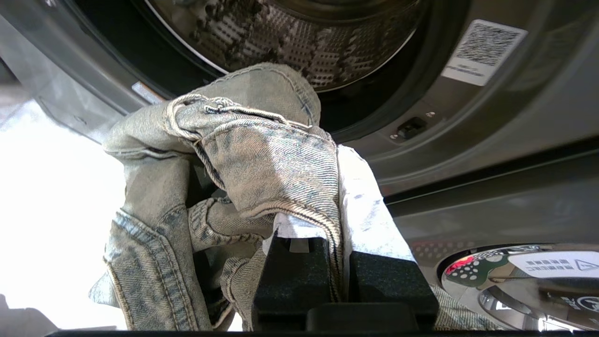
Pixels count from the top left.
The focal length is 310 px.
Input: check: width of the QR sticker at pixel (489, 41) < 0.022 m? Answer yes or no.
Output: No
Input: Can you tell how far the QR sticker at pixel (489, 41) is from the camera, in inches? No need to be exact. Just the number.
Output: 11
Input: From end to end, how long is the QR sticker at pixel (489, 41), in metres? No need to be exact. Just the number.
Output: 0.06
